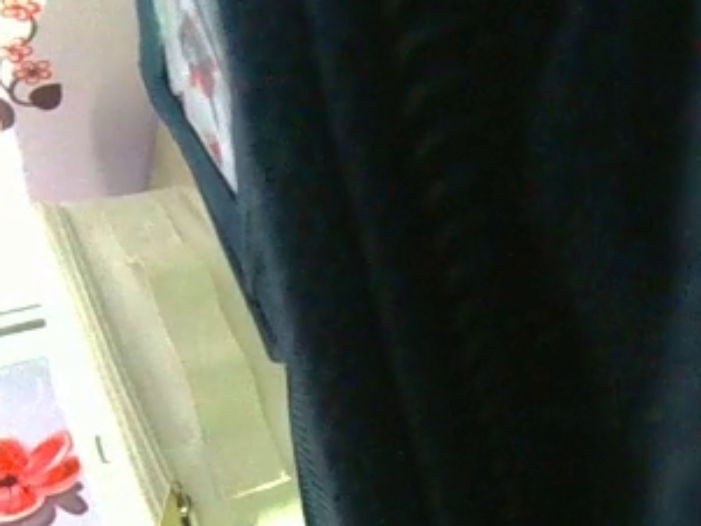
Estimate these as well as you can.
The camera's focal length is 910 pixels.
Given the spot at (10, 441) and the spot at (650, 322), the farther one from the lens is the spot at (10, 441).
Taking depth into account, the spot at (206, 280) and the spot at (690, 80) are 45.7 cm apart.
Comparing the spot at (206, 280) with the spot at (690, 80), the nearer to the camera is the spot at (690, 80).
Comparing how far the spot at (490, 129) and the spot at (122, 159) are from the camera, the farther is the spot at (122, 159).
